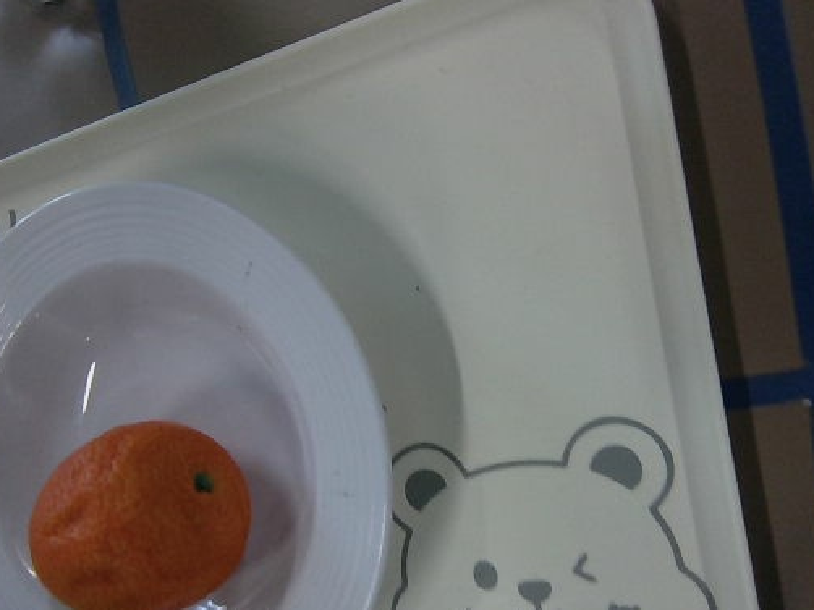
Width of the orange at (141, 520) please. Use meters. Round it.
I'd estimate 0.08 m.
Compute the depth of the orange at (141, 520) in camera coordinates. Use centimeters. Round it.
Approximately 25 cm.
